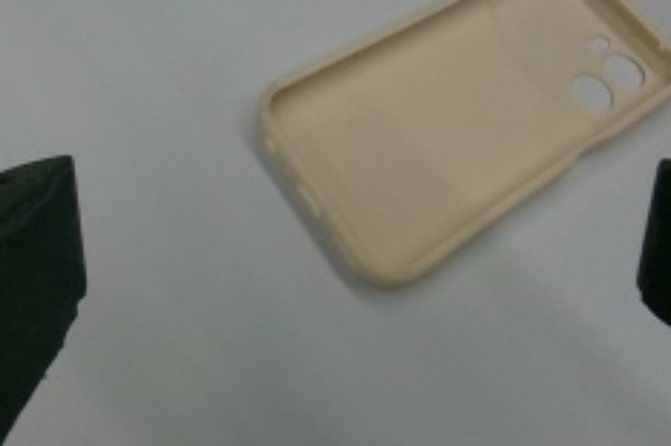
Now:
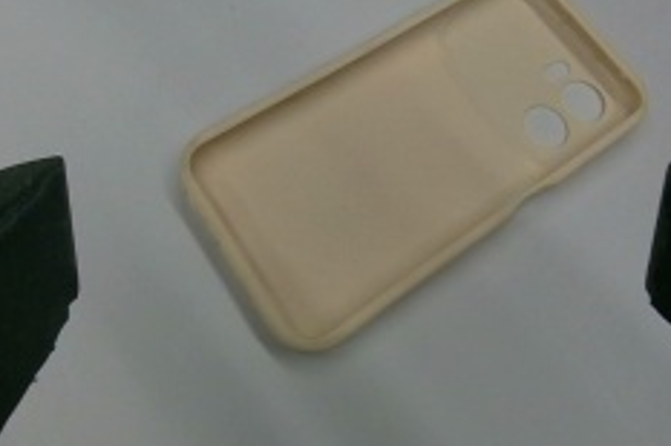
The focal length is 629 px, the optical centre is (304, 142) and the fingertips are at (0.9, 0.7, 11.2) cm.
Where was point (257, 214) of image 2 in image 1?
[333, 156]
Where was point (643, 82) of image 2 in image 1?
out of view
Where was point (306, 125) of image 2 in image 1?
[375, 78]
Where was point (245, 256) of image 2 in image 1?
[323, 193]
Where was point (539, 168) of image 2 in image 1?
[590, 128]
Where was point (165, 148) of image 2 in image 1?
[243, 93]
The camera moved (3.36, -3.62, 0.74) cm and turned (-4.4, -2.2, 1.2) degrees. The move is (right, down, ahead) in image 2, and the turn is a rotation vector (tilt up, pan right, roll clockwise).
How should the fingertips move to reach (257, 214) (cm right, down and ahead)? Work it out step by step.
In image 1: (333, 156)
Lens distortion: small
Without the rotation = (333, 156) rotated by (4.4, 2.2, -1.2) degrees = (357, 107)
Disparity in y = 107 - 214 = -107 px
Pixels from centre = 107 - 142 = -35 px
Depth = (focal length * move down - pixels from centre * move ahead) / disparity = (629 * (-3.62) - (-35) * 0.74) / (-107) = (-2276.98 - (-25.9)) / (-107) = -2251.08 / (-107) = 21.0 cm
Right of the camera = (x - centre x) * depth / focal length = (257 - 304) * 21.0 / 629 = -1.6 cm
Down from the camera = (y - centre y) * depth / focal length = (214 - 142) * 21.0 / 629 = 2.4 cm
From the fingertips = (right, down, depth) - fingertips = (-1.6, 2.4, 21.0) - (0.9, 0.7, 11.2) = (-2.5, 1.7, 9.8) cm
Would the fingertips close on that exact spot? no
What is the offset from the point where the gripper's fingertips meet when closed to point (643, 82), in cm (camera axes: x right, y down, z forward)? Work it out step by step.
In image 1: out of view, so can't triangulate
Estimated depth: about 24.8 cm
Right of the camera = (x - centre x) * depth / focal length = (643 - 304) * 24.8 / 629 = 13.4 cm
Down from the camera = (y - centre y) * depth / focal length = (82 - 142) * 24.8 / 629 = -2.4 cm
From the fingertips = (right, down, depth) - fingertips = (13.4, -2.4, 24.8) - (0.9, 0.7, 11.2) = (12.5, -3.1, 13.6) cm
Would the fingertips close on that exact spot? no
